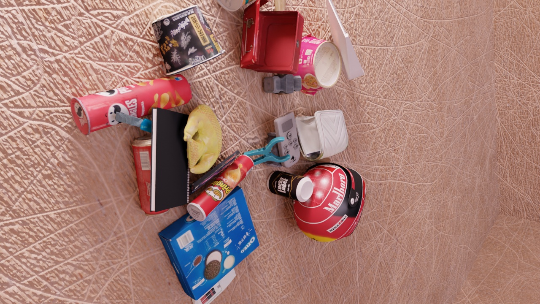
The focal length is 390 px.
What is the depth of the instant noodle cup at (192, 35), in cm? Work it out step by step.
Opposite edges: (159, 49), (210, 28)
True span across the line of sight ≈ 11.8 cm
Span in the image = √((210 − 159)² + (49 − 28)²) = 55 px
Distance = focal length × true span ÷ span in the image = 390 × 11.8 ÷ 55 = 83.7 cm
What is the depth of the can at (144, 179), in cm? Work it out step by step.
Opposite edges: (137, 138), (155, 214)
True span across the line of sight ≈ 17.0 cm
Span in the image = √((155 − 137)² + (214 − 138)²) = 78 px
Distance = focal length × true span ÷ span in the image = 390 × 17.0 ÷ 78 = 85.0 cm
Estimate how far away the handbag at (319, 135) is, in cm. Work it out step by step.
Opposite edges: (298, 140), (346, 128)
True span across the line of sight ≈ 15.1 cm
Span in the image = √((346 − 298)² + (140 − 128)²) = 49 px
Distance = focal length × true span ÷ span in the image = 390 × 15.1 ÷ 49 = 120.2 cm
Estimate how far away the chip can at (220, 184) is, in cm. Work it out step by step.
Opposite edges: (191, 216), (250, 157)
True span across the line of sight ≈ 20.9 cm
Span in the image = √((250 − 191)² + (216 − 157)²) = 83 px
Distance = focal length × true span ÷ span in the image = 390 × 20.9 ÷ 83 = 98.2 cm
